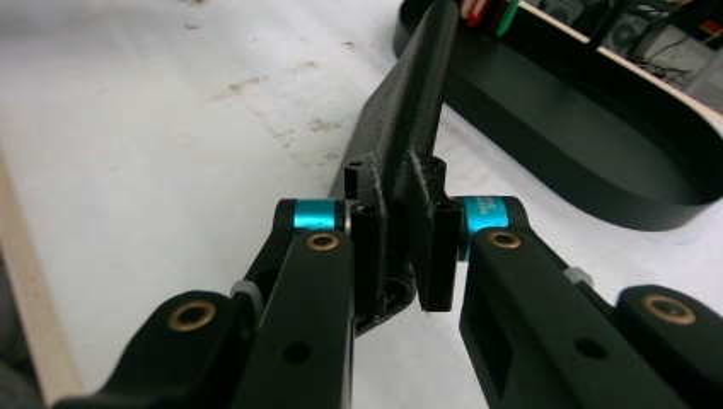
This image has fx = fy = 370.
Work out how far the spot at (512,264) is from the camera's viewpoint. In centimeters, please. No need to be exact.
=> about 7 cm
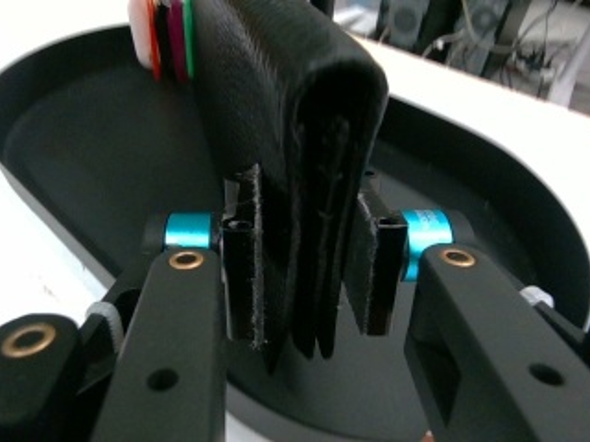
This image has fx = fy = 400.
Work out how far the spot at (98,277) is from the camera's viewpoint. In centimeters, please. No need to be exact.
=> about 15 cm
